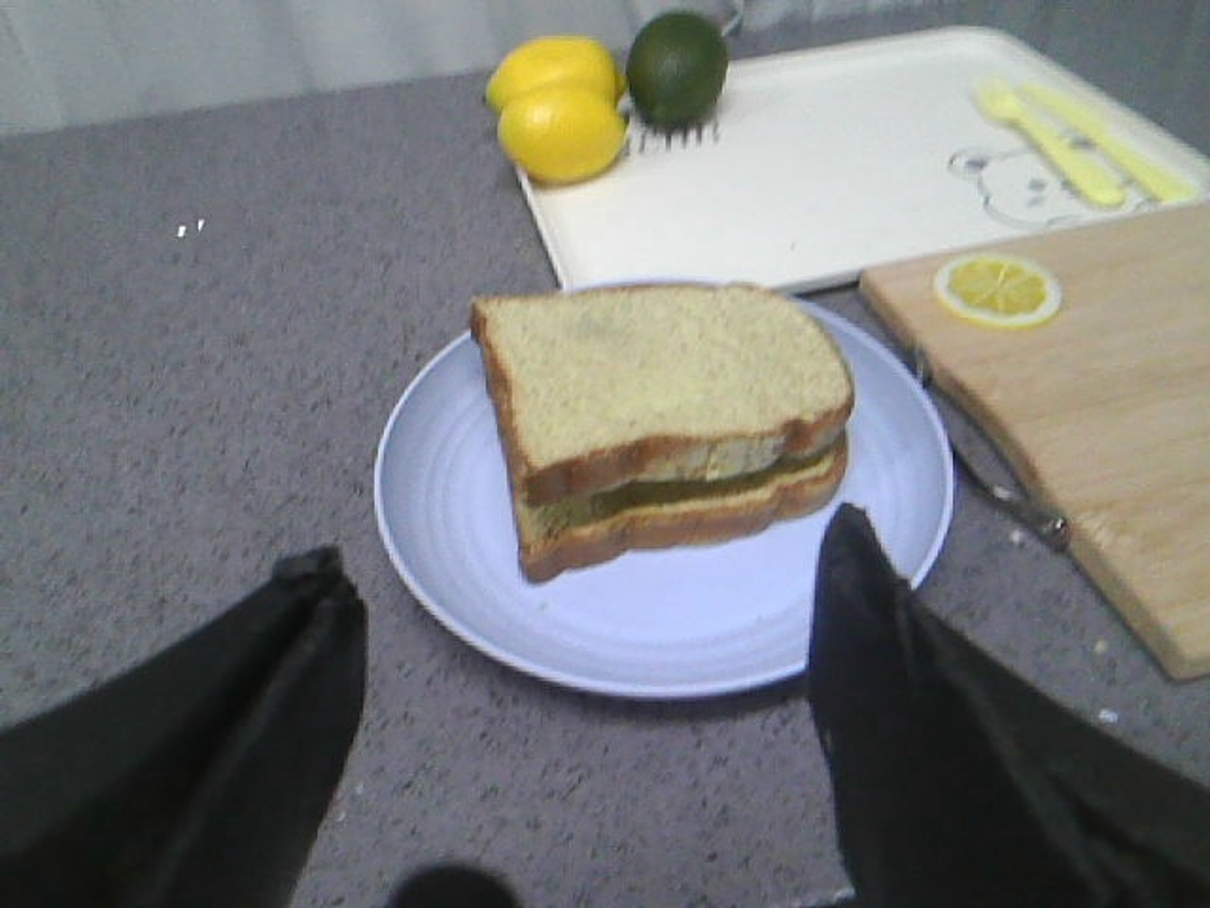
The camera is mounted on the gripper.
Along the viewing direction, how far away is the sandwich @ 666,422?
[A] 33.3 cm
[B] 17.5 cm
A
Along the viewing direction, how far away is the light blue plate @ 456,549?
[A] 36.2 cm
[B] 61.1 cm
A
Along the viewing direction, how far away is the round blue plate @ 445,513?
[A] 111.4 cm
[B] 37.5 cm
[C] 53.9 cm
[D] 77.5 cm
B
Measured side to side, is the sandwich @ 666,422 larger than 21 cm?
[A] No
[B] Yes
A
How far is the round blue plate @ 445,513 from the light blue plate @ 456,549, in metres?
0.020 m
